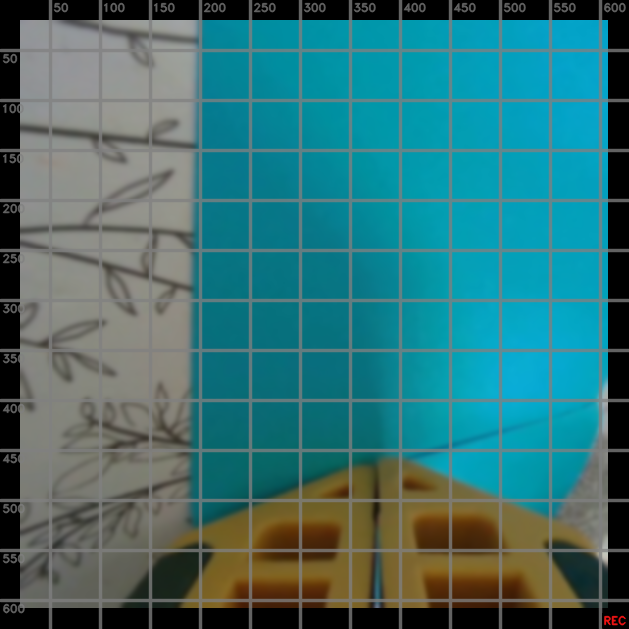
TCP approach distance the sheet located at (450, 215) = 0.2 inches
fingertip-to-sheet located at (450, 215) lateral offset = 0.4 inches right
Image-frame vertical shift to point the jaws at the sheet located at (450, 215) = Up
